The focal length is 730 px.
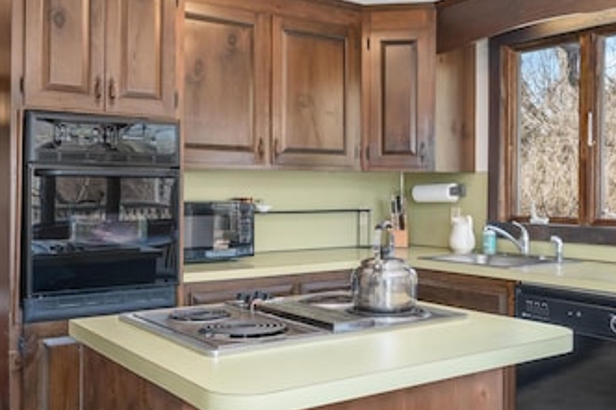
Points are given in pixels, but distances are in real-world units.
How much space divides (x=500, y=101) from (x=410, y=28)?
0.63 metres

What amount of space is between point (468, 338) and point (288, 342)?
0.44m

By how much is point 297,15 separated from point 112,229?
62.0 inches

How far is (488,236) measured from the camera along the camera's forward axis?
3.89 metres

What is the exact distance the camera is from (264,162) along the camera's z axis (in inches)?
145

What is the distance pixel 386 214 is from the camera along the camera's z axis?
4587 millimetres

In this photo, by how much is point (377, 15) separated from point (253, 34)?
0.78 metres

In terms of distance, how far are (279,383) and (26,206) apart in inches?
65.9

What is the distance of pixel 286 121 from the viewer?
3770mm

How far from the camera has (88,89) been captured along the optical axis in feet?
9.29

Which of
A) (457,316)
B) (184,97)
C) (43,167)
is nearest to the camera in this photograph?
(457,316)

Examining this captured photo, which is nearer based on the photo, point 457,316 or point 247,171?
point 457,316

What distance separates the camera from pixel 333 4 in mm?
3898

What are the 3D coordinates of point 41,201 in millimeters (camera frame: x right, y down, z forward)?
(-984, -16, 2712)

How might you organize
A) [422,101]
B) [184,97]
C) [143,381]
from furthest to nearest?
1. [422,101]
2. [184,97]
3. [143,381]

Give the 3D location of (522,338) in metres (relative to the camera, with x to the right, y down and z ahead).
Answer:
(0.52, 0.32, 1.79)

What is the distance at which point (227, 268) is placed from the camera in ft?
11.0

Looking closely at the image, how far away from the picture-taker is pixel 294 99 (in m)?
3.79

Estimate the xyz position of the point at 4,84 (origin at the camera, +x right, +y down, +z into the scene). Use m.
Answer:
(-1.14, -0.46, 2.75)

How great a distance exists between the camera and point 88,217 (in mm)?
2818

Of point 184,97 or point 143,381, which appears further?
point 184,97

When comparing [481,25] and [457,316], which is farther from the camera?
[481,25]

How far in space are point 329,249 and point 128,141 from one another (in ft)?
5.67
